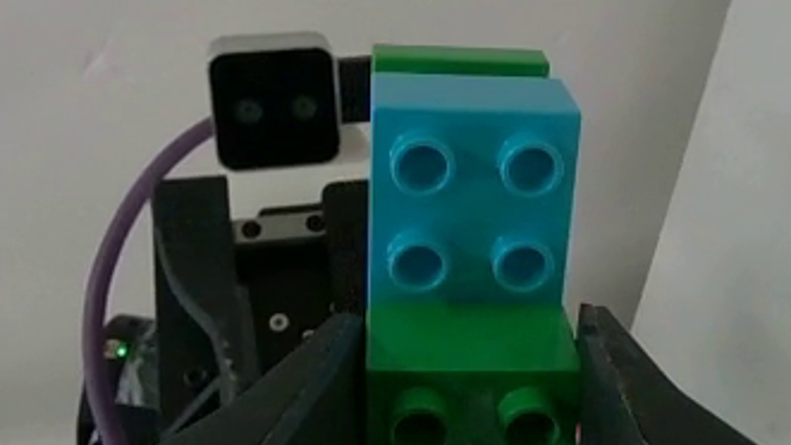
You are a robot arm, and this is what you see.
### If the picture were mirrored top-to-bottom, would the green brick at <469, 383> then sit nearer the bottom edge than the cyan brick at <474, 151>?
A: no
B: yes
A

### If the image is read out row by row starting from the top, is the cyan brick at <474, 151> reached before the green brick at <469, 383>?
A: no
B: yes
B

